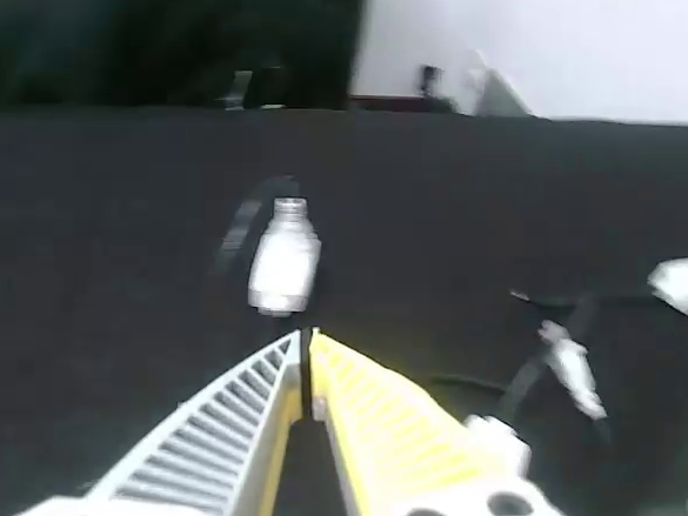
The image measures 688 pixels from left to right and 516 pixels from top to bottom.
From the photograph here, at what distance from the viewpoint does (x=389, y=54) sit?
138.1 centimetres

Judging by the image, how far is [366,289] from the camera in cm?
33.3

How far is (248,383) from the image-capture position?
0.107 metres

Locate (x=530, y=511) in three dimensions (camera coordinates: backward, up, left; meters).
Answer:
(-0.071, -0.033, -0.025)

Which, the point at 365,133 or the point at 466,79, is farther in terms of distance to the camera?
the point at 466,79

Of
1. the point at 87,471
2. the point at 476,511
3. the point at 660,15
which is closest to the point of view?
the point at 476,511

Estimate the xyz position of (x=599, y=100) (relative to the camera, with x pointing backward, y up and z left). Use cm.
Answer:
(-96.7, 28.5, -46.1)

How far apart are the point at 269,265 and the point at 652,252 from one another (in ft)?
0.900

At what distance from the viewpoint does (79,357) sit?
0.281 meters

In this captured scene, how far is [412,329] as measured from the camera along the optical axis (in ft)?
1.035

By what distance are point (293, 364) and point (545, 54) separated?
3.692 feet

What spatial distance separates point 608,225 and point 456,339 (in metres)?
0.174

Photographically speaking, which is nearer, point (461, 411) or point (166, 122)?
point (461, 411)

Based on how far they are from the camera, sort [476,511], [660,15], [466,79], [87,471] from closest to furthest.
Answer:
[476,511] < [87,471] < [660,15] < [466,79]

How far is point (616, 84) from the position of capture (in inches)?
36.46

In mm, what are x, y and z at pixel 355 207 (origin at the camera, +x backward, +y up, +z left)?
(-386, 37, -9)

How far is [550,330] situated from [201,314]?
20.7 centimetres

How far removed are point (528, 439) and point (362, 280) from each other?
12.9 cm

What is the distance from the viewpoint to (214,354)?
0.952 feet

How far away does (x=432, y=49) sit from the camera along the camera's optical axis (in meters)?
1.341

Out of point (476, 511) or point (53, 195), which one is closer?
point (476, 511)

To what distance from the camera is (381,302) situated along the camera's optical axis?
1.072 feet

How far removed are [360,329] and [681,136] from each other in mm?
396
